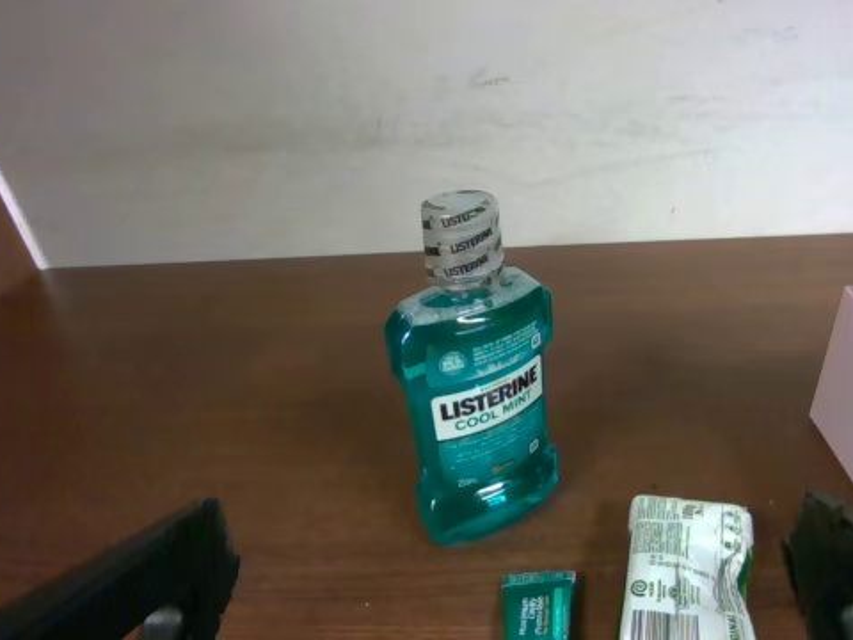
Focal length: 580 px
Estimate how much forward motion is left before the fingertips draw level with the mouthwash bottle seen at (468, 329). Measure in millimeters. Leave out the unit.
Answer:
141
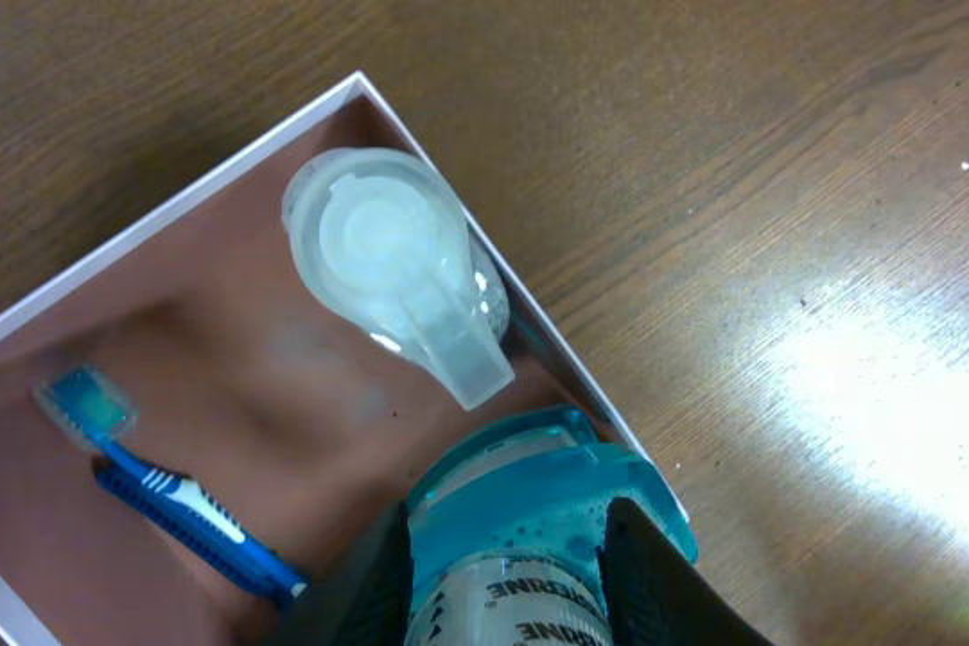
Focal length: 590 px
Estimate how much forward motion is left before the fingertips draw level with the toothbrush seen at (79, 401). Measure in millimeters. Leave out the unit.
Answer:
139
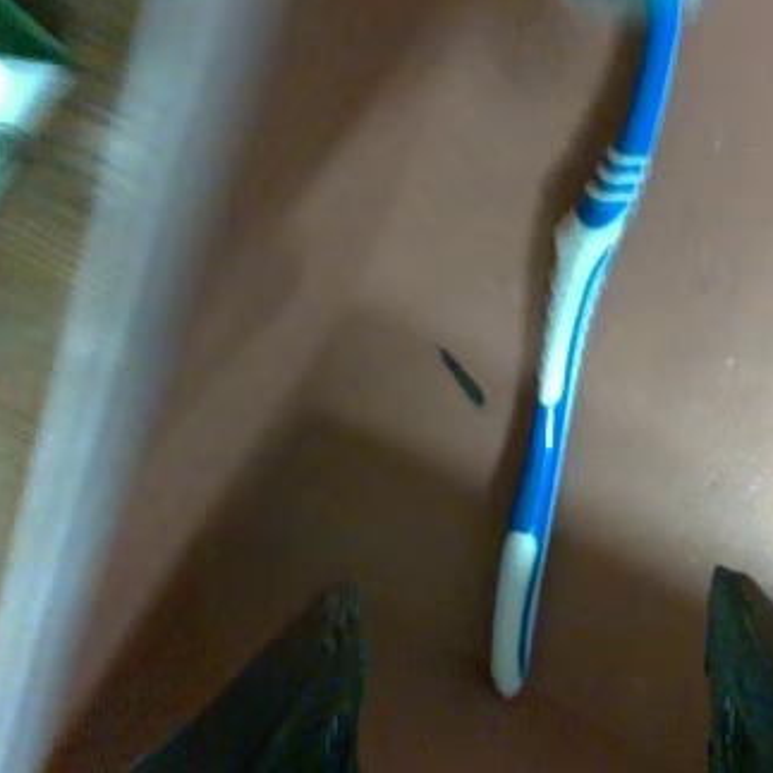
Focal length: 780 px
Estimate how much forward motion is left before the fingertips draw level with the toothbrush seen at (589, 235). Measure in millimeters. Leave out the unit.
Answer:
75
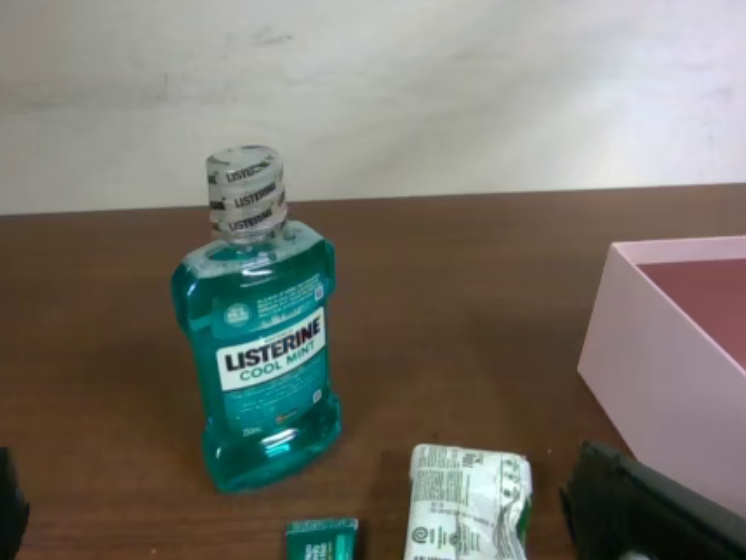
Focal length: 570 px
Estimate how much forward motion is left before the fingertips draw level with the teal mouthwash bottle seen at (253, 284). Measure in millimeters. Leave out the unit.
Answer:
141
